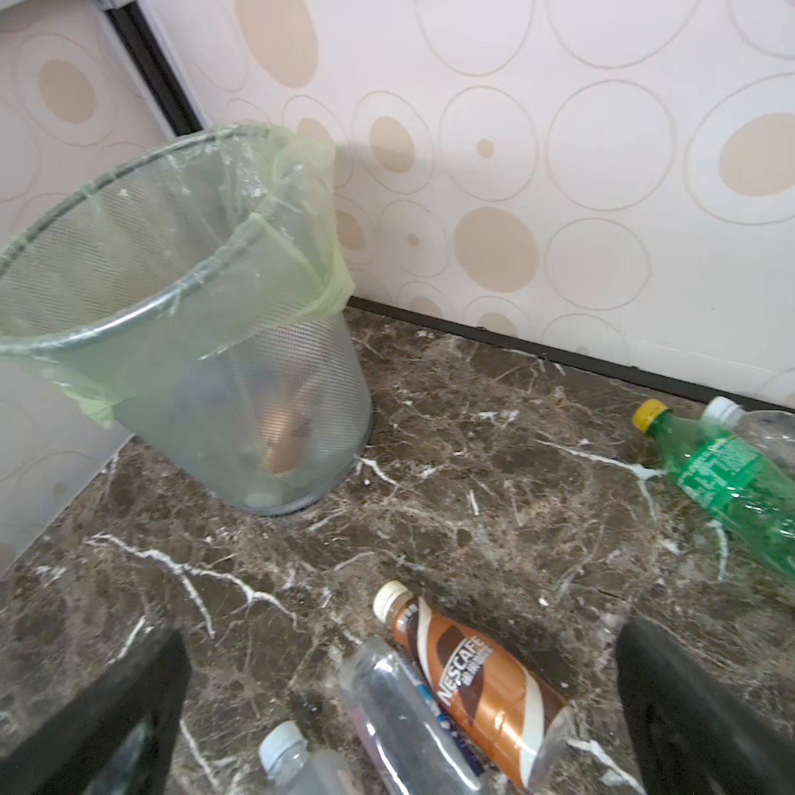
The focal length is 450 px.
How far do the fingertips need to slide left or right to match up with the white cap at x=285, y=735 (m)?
left by 0.083 m
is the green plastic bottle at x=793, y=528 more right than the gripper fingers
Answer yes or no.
yes
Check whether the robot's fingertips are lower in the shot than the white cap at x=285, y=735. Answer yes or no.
no
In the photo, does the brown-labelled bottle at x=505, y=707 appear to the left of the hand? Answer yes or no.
no
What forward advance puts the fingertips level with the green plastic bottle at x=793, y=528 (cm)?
17.8 cm
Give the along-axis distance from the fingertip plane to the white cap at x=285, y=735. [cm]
12.6 cm
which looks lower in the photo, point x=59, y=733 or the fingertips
point x=59, y=733
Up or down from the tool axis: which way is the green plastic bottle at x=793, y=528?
down
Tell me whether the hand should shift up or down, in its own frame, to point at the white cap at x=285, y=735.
down
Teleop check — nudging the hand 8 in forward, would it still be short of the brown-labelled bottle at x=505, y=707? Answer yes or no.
no
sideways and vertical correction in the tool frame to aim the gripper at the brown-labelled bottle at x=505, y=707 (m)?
right by 0.070 m; down by 0.212 m
